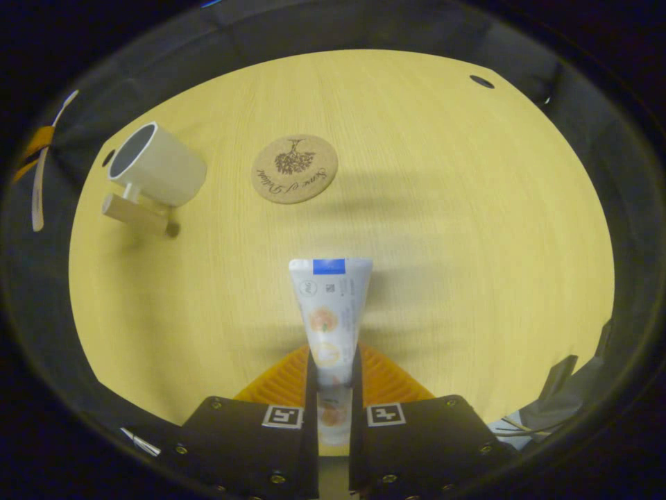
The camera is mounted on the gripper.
The point at column 143, row 329 lies at roughly 0.218 metres from the camera.
The distance between the lens and the point at column 262, row 156 is 0.253 metres.
Along the camera's viewing axis, the point at column 489, row 261 is 0.201 metres out.
Relative to the camera, the point at column 178, row 371 sits at a depth of 0.200 metres.
The point at column 366, row 180 appears at a camera distance of 0.233 metres.
